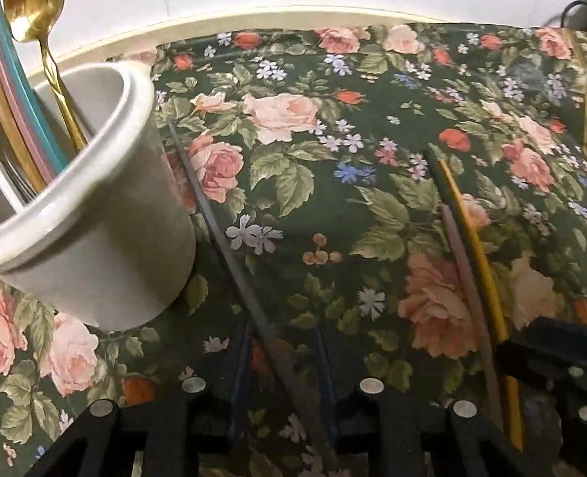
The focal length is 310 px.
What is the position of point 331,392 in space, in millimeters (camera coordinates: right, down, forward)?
(10, 41, 75)

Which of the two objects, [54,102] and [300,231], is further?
[300,231]

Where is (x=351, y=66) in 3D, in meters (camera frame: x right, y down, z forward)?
(0.052, -0.154, 0.243)

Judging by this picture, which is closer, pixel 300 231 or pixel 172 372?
pixel 172 372

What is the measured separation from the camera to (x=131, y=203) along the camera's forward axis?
0.08 m

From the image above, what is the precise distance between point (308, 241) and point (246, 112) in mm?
110

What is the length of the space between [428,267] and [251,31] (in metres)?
0.25

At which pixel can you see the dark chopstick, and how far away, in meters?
(222,250), 0.153 meters

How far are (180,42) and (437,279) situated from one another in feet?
0.94

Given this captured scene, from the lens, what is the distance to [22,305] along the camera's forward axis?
12.9 centimetres

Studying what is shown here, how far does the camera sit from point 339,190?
17.5 cm

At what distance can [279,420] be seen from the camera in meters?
0.12

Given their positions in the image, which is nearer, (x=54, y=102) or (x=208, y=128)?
(x=54, y=102)

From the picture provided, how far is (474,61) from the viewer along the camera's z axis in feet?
0.82

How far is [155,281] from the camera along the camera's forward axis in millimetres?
117

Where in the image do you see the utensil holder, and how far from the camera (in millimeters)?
(107, 227), 77 millimeters

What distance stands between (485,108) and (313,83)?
0.549ft

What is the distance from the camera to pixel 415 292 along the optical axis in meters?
0.14

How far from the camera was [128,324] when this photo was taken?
125mm
